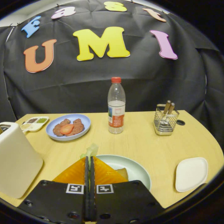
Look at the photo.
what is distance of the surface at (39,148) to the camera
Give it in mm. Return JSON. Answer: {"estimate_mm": 273}
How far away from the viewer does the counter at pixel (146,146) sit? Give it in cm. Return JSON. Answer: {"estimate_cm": 31.1}
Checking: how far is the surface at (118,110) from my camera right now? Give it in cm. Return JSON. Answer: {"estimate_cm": 34.8}
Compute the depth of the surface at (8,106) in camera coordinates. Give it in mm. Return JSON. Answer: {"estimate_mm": 537}
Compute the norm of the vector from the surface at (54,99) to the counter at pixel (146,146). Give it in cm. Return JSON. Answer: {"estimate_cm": 67.8}
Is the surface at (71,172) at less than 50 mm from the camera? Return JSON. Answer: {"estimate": false}
